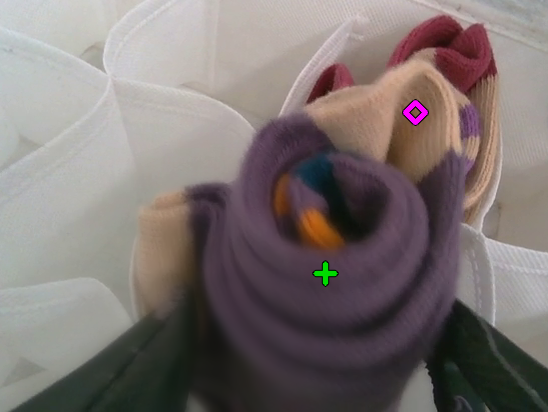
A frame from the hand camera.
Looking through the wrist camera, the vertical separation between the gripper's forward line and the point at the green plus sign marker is 0.03 metres up.
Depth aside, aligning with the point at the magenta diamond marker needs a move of 0.02 metres right and 0.05 metres up.
